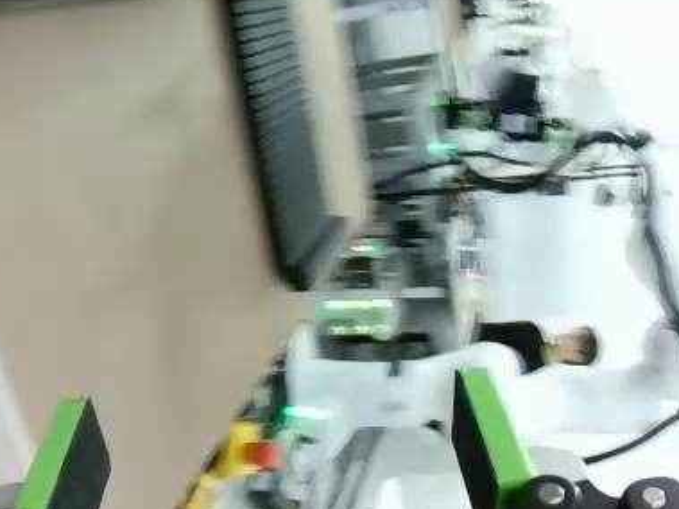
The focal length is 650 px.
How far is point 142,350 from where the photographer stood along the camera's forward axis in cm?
52.3

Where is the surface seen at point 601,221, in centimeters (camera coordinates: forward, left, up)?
(443.8, -189.7, 21.6)

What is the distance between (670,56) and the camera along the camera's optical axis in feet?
12.310

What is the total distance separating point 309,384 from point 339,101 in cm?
47.2

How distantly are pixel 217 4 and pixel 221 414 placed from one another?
0.437 m

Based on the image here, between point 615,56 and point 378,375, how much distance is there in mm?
3647

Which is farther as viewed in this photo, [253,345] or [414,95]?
[414,95]

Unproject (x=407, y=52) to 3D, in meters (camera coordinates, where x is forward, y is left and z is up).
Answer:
(3.712, -0.422, 1.185)

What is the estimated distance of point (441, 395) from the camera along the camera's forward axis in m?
1.035

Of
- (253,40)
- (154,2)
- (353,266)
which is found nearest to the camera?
(154,2)

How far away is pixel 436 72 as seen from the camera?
273.1cm

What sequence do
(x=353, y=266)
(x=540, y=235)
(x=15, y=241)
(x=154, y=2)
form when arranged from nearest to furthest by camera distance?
(x=15, y=241) → (x=154, y=2) → (x=540, y=235) → (x=353, y=266)

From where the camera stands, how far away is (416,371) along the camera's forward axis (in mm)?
1042

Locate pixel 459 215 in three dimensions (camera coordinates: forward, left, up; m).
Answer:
(2.750, -0.517, 0.161)

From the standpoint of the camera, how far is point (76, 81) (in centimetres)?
44.7

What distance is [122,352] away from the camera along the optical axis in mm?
498

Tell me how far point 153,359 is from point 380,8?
7.553ft

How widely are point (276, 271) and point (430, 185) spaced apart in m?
1.891

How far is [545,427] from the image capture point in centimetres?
95.5

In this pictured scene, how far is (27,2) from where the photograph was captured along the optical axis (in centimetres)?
37.5

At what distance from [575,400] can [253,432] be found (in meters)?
0.486

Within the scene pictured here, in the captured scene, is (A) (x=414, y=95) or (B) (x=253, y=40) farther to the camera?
(A) (x=414, y=95)

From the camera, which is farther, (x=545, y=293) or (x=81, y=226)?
(x=545, y=293)
